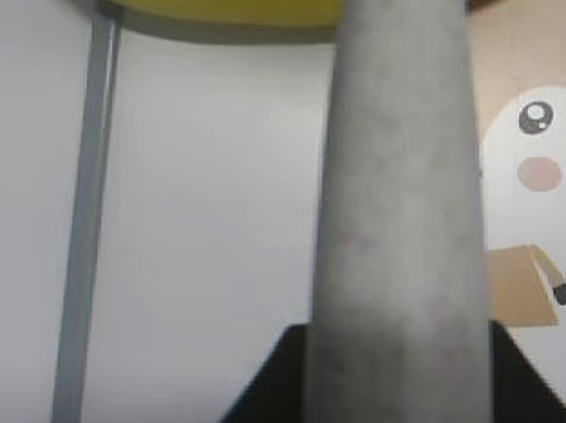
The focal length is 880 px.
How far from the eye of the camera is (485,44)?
263 mm

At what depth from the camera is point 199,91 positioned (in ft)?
0.882

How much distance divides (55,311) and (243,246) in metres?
0.058

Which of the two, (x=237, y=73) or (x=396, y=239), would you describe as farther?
(x=237, y=73)

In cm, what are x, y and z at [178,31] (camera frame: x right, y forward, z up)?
(-3.1, 27.0, 5.3)

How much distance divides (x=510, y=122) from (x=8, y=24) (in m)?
0.152

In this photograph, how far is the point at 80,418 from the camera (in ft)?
0.871

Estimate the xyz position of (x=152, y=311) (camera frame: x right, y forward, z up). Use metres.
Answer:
(-0.037, 0.266, -0.029)

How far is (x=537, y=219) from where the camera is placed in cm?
25.8

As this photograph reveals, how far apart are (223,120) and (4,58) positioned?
0.067 meters

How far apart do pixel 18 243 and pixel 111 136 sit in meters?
0.041

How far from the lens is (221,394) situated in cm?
26.3

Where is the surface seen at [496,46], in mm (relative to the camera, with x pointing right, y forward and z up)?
(64, 262, 50)

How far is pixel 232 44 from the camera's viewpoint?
0.881ft

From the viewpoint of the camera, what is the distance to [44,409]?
0.271m

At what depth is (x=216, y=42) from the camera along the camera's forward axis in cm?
26.9

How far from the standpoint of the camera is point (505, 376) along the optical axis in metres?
0.100

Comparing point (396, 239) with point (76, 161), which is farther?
point (76, 161)

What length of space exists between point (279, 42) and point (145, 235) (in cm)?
6.9

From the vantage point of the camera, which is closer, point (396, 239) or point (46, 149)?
point (396, 239)
